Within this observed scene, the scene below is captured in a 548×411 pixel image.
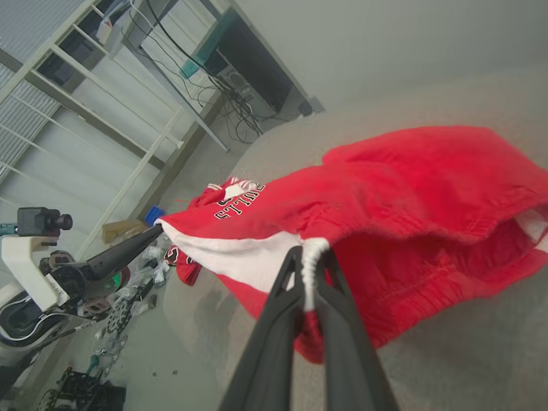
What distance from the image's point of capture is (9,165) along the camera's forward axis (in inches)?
62.86

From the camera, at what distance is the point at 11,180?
1622mm

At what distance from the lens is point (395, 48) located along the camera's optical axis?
64.6 cm

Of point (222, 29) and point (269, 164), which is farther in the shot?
point (222, 29)

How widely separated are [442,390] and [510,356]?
0.180 feet

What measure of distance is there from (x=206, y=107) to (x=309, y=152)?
170.5cm

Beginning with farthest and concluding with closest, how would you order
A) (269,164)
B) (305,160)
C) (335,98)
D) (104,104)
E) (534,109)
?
(104,104), (335,98), (269,164), (305,160), (534,109)

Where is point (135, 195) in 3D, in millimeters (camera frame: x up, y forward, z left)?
(60, 1951, 899)

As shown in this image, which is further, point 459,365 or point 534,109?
point 534,109

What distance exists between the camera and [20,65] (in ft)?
4.975

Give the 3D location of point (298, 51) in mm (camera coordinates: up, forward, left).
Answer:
(435, 825, -71)

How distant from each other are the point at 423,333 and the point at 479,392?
5.5 centimetres

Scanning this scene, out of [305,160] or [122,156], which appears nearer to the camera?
[305,160]

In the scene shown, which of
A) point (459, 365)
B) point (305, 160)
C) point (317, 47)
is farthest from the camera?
point (317, 47)

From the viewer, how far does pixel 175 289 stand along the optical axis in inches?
23.96

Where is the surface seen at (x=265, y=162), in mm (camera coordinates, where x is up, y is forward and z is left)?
(90, 607, 17)

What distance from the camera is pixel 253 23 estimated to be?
81.9 cm

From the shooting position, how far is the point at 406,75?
0.686m

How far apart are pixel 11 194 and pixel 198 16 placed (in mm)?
1526

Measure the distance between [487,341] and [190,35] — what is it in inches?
89.13

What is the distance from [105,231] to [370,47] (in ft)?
5.408

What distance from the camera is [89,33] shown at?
1617mm

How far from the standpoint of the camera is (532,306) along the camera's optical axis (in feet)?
0.566
